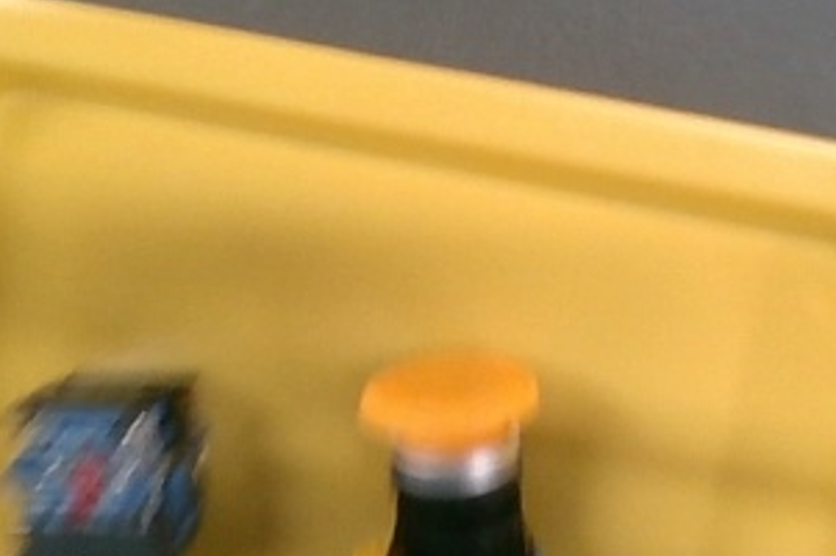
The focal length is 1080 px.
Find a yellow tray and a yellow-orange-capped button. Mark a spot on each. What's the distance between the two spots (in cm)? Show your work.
Yellow tray: pixel (781, 334), depth: about 25.0 cm
Yellow-orange-capped button: pixel (448, 398), depth: about 23.0 cm
Difference across the image: about 7.7 cm
Depth difference = 25.0 - 23.0 = 2.0 cm
Total distance = sqrt(difference across the image^2 + depth difference^2) = sqrt(7.7^2 + 2.0^2) = 8.0 cm
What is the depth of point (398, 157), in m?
0.246
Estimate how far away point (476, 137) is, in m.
0.221
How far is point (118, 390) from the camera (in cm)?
24.8
